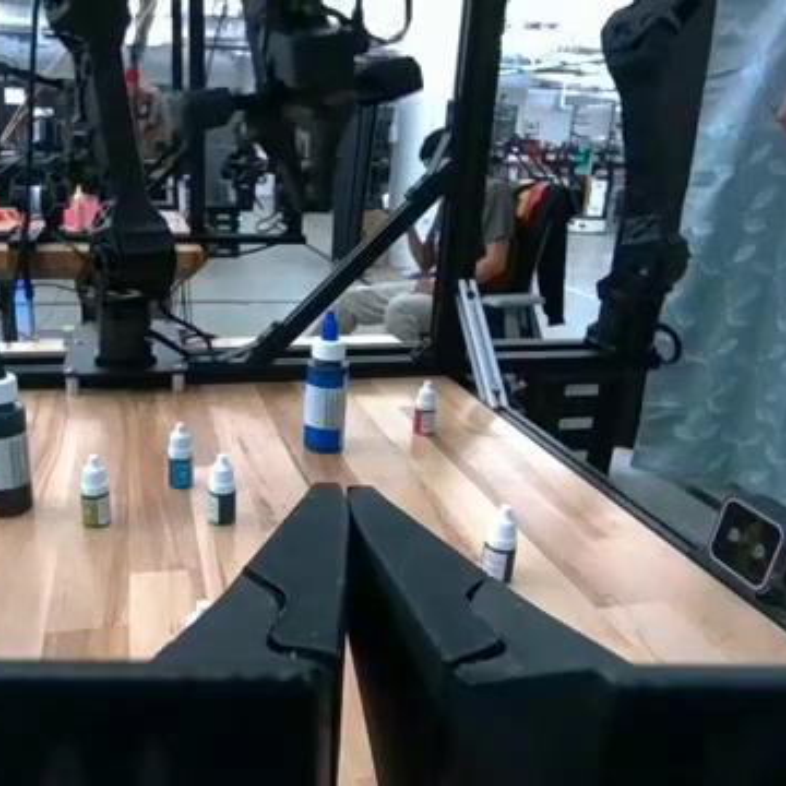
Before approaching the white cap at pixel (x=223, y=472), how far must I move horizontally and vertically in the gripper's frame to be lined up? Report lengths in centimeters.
5.7 centimeters left, 16.0 centimeters down.

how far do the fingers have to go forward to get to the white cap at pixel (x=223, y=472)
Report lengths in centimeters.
Approx. 34.9 centimeters.

